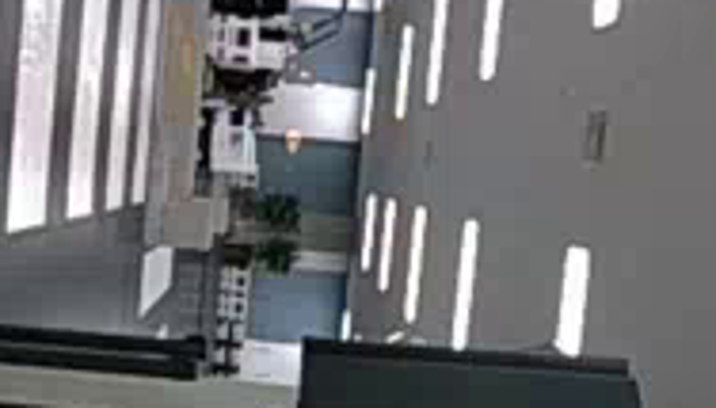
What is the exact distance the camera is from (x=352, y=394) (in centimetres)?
172.3

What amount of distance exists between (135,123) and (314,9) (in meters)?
6.34

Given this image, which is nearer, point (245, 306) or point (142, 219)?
point (142, 219)

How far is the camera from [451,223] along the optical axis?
24.520 ft

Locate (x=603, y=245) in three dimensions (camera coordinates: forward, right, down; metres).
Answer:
(4.282, 1.192, 0.209)

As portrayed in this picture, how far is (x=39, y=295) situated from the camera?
370.2cm

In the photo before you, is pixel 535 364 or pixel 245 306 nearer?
pixel 535 364

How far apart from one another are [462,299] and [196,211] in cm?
237.7

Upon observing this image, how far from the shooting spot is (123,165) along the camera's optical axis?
5.44m

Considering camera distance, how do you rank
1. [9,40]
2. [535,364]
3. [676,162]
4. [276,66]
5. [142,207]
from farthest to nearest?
[276,66] > [142,207] > [676,162] > [9,40] > [535,364]

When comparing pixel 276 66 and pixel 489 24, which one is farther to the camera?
pixel 276 66

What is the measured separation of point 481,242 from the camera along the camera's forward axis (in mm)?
6502

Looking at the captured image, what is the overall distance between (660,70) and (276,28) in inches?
263.29

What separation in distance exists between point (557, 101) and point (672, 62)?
4.670 ft

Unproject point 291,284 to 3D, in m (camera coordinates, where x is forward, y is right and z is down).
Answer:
(11.864, -0.989, 1.153)

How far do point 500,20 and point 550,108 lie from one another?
1653 mm

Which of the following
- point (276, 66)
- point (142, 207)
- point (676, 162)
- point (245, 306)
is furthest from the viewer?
point (245, 306)

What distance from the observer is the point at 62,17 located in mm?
3643

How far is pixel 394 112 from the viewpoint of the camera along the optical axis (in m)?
10.93

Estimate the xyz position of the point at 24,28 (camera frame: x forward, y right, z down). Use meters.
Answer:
(3.128, -1.321, -0.699)

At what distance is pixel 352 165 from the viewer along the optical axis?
11834 millimetres

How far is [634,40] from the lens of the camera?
4.25 metres

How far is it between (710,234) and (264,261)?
29.262 ft
